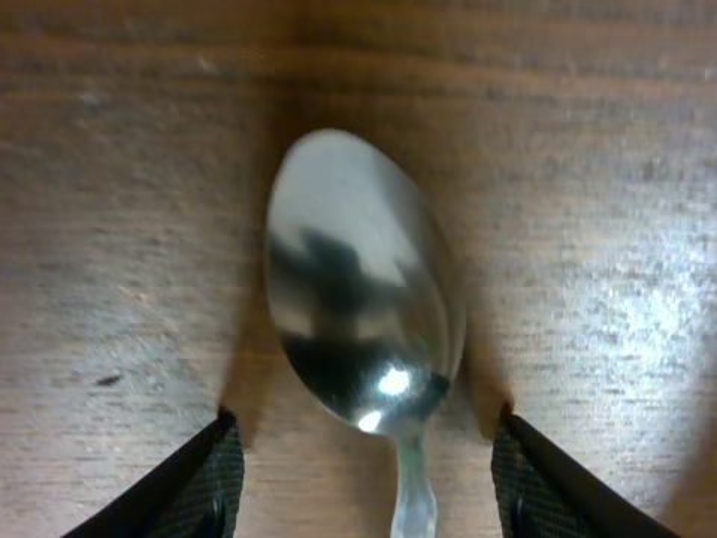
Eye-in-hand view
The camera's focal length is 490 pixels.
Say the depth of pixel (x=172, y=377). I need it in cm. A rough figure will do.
About 9 centimetres from the camera.

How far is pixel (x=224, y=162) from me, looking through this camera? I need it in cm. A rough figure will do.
The camera is 7 centimetres from pixel (x=224, y=162).

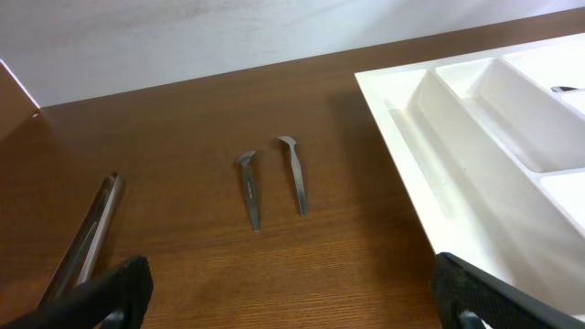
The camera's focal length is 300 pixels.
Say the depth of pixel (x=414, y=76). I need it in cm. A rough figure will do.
About 38 centimetres from the camera.

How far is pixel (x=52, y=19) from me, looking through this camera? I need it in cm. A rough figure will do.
The camera is 53 centimetres from pixel (x=52, y=19).

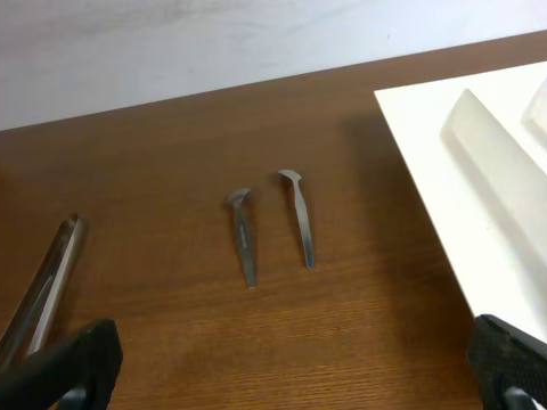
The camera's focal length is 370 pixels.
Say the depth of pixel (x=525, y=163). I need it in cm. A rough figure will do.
About 27 centimetres from the camera.

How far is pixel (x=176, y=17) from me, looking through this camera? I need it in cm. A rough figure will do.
The camera is 54 centimetres from pixel (x=176, y=17).

